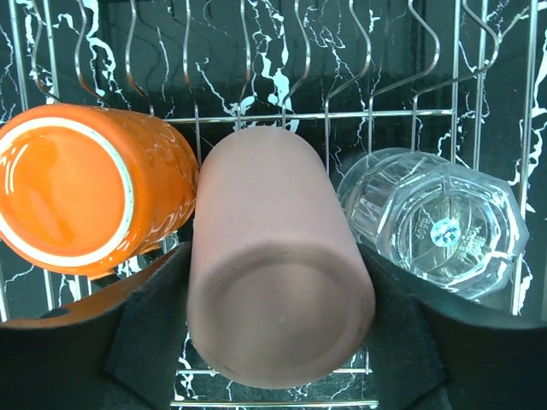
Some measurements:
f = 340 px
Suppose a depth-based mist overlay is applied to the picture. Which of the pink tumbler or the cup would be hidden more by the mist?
the cup

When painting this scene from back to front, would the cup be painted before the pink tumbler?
yes

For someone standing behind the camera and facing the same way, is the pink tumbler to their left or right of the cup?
right

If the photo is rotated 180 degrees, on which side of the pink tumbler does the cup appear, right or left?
right

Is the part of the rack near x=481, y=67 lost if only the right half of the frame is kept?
no

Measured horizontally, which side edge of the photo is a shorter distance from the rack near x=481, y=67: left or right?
right

